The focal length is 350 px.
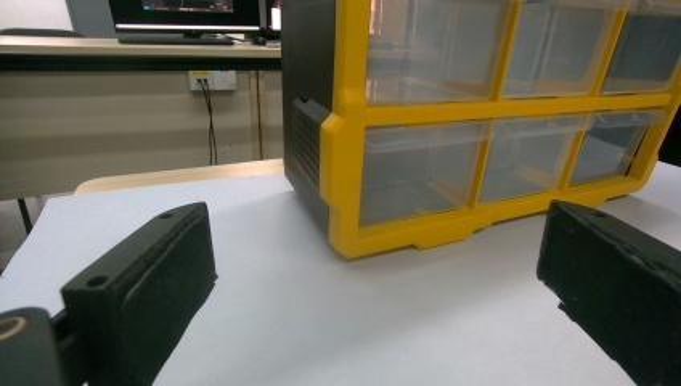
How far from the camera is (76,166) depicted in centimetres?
111.3

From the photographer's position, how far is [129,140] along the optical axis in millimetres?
1144

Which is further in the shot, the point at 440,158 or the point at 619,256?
the point at 440,158

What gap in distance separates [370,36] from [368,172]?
0.10m

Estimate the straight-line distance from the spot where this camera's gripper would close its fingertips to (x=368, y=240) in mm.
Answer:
155

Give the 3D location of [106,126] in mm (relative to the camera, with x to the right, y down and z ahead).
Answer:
(-746, -213, 1102)

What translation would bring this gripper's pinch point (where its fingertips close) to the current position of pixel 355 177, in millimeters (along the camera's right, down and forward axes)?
(0, -18, 122)

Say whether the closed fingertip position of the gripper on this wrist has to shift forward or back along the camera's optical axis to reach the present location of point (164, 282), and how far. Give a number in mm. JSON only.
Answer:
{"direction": "back", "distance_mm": 43}

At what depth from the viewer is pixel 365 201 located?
270 mm

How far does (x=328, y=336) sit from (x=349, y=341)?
0.01 meters

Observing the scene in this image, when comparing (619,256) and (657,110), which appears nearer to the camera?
(619,256)

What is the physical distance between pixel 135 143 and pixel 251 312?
1151 mm

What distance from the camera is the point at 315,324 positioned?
0.22 m

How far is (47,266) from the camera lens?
0.25m

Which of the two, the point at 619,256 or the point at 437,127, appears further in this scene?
the point at 437,127

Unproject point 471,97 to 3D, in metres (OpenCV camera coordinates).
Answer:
(0.099, -0.073, 0.265)

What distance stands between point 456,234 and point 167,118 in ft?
3.73

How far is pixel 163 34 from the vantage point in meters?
1.33

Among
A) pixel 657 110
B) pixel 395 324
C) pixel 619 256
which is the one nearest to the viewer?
pixel 619 256

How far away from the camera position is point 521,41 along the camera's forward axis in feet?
0.87

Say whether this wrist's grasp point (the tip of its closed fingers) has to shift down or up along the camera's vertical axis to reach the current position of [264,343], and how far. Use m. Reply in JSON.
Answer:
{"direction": "down", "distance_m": 0.079}

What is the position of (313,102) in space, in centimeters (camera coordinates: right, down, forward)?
(-2.0, -6.7, 25.5)

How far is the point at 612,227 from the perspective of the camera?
0.248 feet

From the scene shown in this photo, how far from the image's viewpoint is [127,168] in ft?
3.86

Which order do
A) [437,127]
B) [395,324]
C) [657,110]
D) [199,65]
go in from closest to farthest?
1. [395,324]
2. [437,127]
3. [657,110]
4. [199,65]

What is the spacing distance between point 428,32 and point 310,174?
131 millimetres

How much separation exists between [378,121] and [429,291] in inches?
4.92
